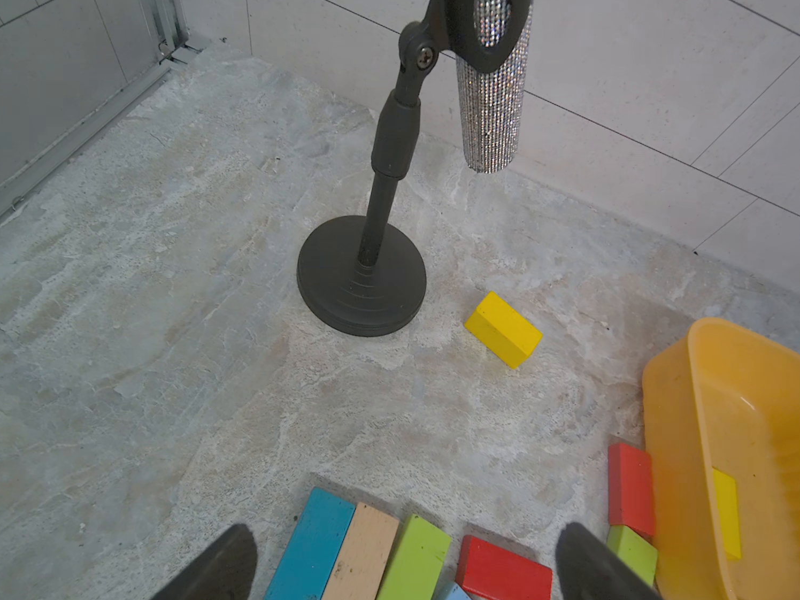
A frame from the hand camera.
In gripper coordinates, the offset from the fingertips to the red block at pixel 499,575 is six centimetres to the right, fourteen centimetres down and seven centimetres forward.
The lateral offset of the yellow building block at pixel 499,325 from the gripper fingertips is seven centimetres to the right.
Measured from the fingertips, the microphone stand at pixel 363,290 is twenty-one centimetres away.
